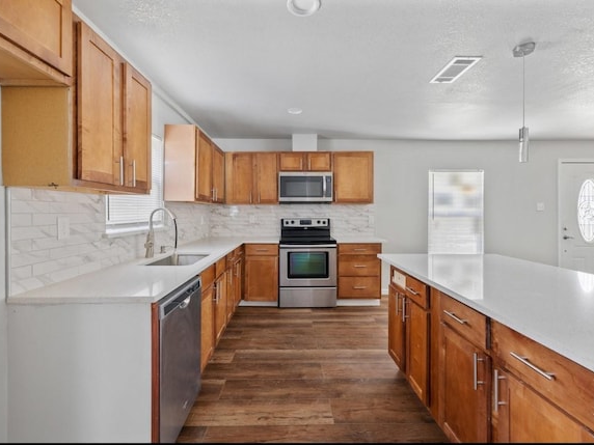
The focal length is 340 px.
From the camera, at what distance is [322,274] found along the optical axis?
171 inches

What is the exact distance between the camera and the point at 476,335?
4.79 feet

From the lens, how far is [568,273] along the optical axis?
6.44ft

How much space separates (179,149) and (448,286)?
2.69 m

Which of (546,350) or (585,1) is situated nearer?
(546,350)

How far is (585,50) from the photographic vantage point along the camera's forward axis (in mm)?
2319

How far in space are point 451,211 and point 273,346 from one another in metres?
3.50

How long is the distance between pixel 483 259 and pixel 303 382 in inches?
61.5

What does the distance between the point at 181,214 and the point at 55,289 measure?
7.07 ft

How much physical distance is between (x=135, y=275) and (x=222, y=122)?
2.69m

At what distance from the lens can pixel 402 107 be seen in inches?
141

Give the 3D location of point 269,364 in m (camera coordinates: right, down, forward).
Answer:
(-0.22, 1.13, 2.70)

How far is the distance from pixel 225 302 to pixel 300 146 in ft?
8.07

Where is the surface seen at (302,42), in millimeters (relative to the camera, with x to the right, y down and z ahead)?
(36, -1165, 2196)

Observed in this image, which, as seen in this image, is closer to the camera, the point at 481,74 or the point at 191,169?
the point at 481,74

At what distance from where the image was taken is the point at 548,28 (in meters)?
2.04

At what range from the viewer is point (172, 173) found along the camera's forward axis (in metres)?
3.29

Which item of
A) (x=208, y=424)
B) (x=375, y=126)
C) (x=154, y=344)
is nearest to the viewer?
(x=154, y=344)

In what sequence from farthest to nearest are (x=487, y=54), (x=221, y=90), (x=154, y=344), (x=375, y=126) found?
(x=375, y=126) → (x=221, y=90) → (x=487, y=54) → (x=154, y=344)

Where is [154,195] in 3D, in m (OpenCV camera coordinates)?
(-1.33, -0.25, 3.16)

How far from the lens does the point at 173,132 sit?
3282 mm

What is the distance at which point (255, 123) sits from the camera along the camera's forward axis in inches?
167

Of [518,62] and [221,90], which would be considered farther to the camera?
[221,90]
